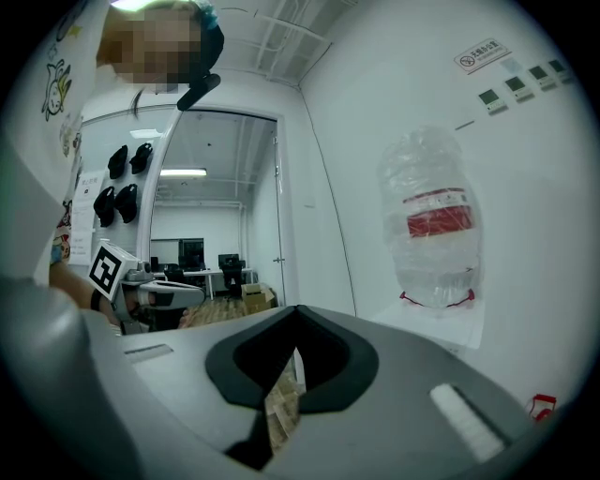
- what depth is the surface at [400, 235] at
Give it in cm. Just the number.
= 32.4
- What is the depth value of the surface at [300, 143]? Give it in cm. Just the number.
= 116.2
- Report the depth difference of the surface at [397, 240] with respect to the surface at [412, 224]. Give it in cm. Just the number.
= 5.1
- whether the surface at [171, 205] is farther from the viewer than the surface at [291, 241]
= yep
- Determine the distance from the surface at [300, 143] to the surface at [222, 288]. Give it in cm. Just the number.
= 410.5
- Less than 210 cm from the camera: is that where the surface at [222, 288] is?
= nope
